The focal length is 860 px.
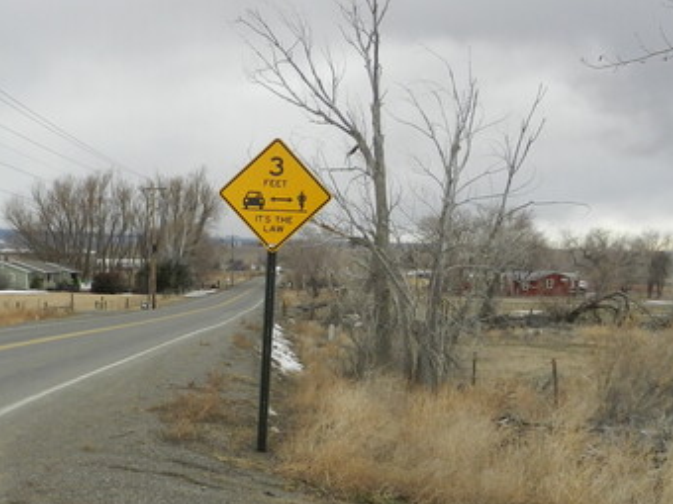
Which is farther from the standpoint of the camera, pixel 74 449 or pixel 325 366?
pixel 325 366

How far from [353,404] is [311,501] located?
3.33 m

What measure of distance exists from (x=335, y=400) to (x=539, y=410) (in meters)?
3.87

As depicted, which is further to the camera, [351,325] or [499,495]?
[351,325]

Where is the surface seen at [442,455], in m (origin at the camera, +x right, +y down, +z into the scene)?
(1.10, 2.18, 9.26)

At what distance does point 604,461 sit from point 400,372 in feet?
19.2

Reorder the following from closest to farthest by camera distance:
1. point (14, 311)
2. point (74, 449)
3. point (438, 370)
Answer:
point (74, 449) < point (438, 370) < point (14, 311)

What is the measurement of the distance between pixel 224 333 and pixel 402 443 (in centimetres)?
2355

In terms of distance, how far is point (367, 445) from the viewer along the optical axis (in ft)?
31.1

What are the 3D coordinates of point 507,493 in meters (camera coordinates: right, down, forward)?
(1.60, 2.31, 8.33)

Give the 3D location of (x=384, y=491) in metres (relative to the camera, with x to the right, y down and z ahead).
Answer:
(0.46, 2.32, 8.30)

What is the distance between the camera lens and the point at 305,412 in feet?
40.6

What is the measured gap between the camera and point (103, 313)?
5655 centimetres

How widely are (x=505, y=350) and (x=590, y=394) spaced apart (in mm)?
19771

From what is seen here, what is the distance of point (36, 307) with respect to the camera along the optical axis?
57.9 meters

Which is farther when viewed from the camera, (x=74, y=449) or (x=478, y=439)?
(x=478, y=439)

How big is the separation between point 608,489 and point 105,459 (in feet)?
15.4

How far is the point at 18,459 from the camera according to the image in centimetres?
756

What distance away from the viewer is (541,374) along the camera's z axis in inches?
983

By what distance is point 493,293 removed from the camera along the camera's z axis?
59.9 ft

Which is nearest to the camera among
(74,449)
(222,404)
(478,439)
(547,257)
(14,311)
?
(74,449)

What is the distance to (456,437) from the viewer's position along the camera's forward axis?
31.7 ft

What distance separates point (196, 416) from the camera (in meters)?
10.9
